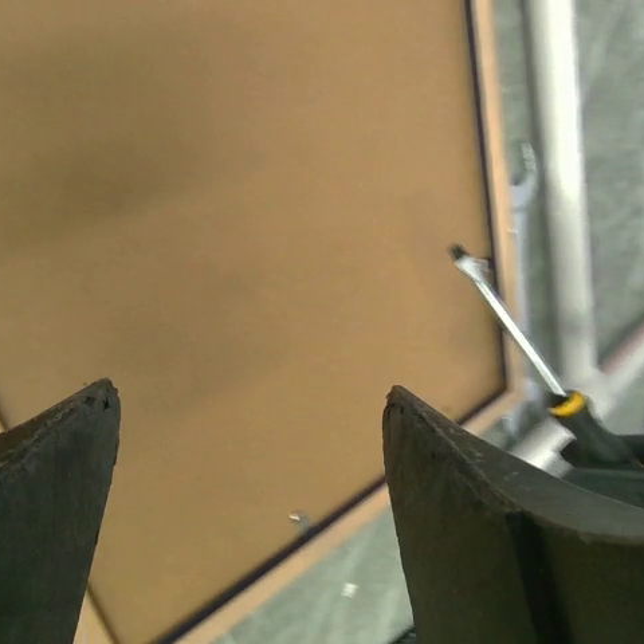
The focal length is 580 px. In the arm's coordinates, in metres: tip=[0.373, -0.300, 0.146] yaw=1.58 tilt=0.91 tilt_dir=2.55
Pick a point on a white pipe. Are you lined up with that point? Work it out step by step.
White pipe: pixel (562, 101)
Going straight down, the gripper lands at: (93, 324)
Offset right in the image: about 0.308 m
Offset up in the image: about 0.123 m
Image right, in the arm's axes = (cos(yaw), sin(yaw)) = (cos(1.58), sin(1.58)) = (-0.009, 1.000)
Image up, in the arm's axes = (-sin(yaw), cos(yaw)) = (-1.000, -0.009)
Move = offset right * image right + offset up * image up = 0.308 * (-0.009, 1.000) + 0.123 * (-1.000, -0.009) = (-0.126, 0.307) m
New position = tip + move = (0.373, -0.300) + (-0.126, 0.307) = (0.247, 0.007) m
Length of the move = sqrt((-0.126)^2 + 0.307^2) = 0.332 m
Lined up (within 0.02 m)? 0.332 >= 0.02, so no
